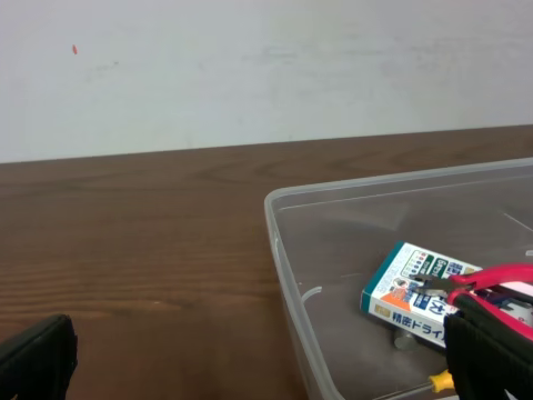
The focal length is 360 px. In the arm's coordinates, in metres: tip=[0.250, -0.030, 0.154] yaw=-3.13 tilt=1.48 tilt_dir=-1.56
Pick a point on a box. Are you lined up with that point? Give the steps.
Box: at (414, 293)
Where the gripper would land if it went straight down: below the image
Gap right in the image: about 0.106 m
Gap up in the image: about 0.133 m
Image right, in the arm's axes = (cos(yaw), sin(yaw)) = (cos(-3.13), sin(-3.13)) = (-1.000, -0.012)
Image up, in the arm's axes = (-sin(yaw), cos(yaw)) = (0.012, -1.000)
Move = gap right * image right + gap up * image up = 0.106 * (-1.000, -0.012) + 0.133 * (0.012, -1.000) = (-0.104, -0.134) m
Target = tip + move = (0.250, -0.030) + (-0.104, -0.134) = (0.146, -0.164) m
Length of the move = sqrt((-0.104)^2 + (-0.134)^2) = 0.170 m
Lined up (within 0.02 m)? 0.170 >= 0.02, so no
